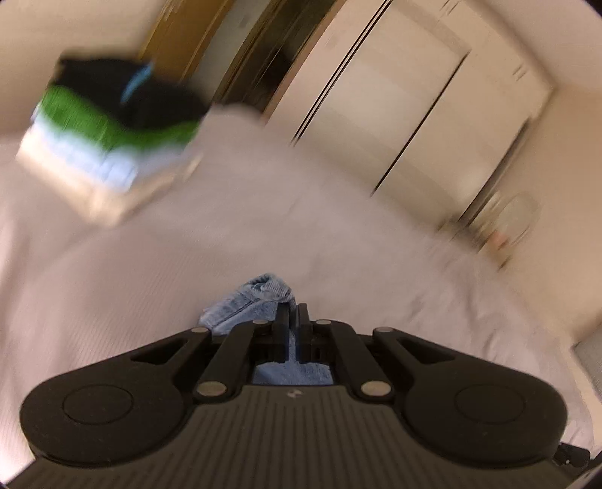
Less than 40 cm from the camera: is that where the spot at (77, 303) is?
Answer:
yep
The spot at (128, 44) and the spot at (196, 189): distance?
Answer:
143 cm
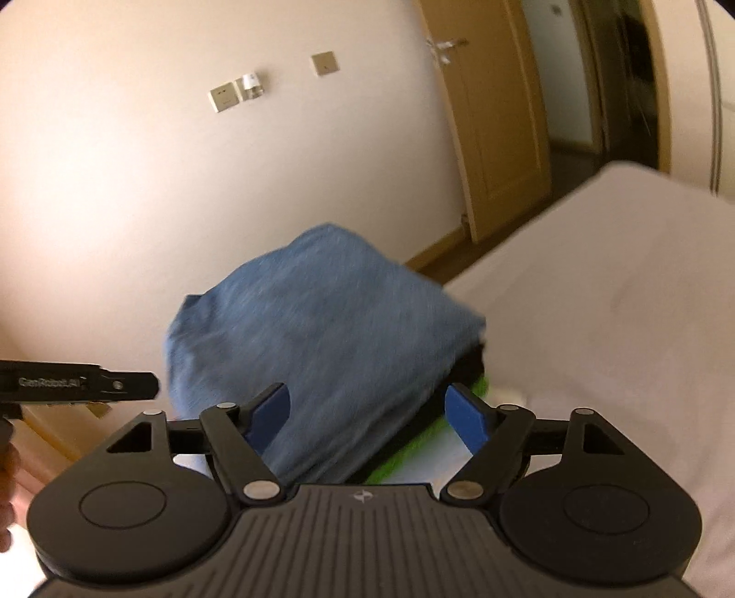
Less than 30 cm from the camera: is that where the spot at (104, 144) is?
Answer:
nope
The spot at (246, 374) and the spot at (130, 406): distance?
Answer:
124 cm
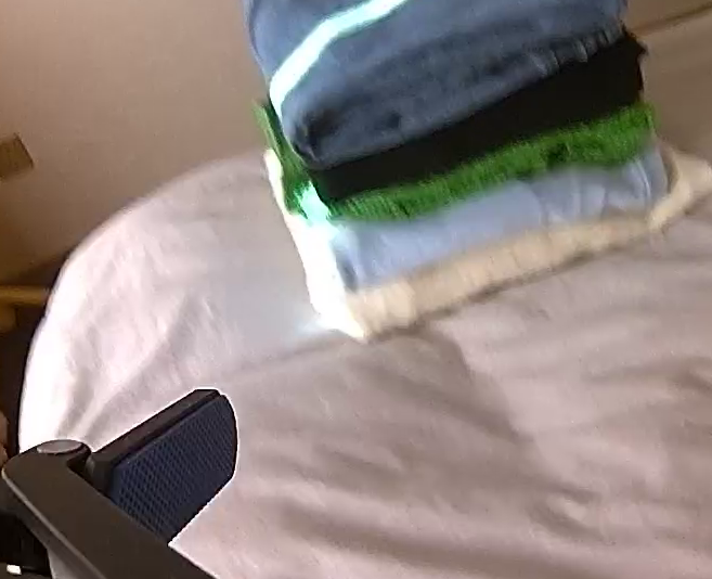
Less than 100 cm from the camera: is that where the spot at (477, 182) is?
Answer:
yep
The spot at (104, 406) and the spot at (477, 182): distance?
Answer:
33 cm
